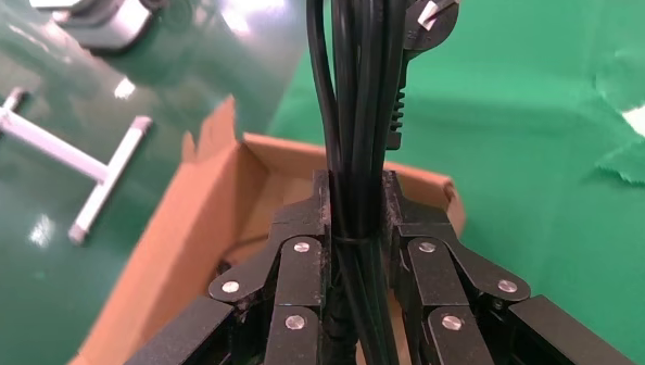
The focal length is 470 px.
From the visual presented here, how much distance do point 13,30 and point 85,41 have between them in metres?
0.852

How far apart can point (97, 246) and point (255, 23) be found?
99.0cm

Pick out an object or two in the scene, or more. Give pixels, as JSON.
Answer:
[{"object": "bundled power cord", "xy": [355, 80]}]

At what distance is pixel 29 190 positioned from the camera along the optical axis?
1914mm

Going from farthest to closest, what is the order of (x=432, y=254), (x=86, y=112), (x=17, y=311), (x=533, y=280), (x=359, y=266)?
(x=86, y=112)
(x=17, y=311)
(x=533, y=280)
(x=359, y=266)
(x=432, y=254)

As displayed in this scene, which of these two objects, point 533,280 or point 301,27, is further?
point 301,27

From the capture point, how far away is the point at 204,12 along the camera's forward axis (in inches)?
77.66

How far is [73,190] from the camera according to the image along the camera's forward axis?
1.800m

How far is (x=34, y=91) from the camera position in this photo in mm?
2245

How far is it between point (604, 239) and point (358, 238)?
20.5cm

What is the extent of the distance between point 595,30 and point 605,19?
12mm

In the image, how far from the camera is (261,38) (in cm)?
175.5

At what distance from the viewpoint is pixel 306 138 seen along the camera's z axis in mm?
412

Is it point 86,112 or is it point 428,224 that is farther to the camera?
point 86,112

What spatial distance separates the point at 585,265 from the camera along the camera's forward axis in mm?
281

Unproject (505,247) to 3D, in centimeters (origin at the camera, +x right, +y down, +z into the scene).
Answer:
(11.9, 4.2, 30.5)

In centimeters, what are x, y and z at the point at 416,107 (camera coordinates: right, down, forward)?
(7.5, -6.0, 37.7)

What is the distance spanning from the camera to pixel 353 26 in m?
0.138
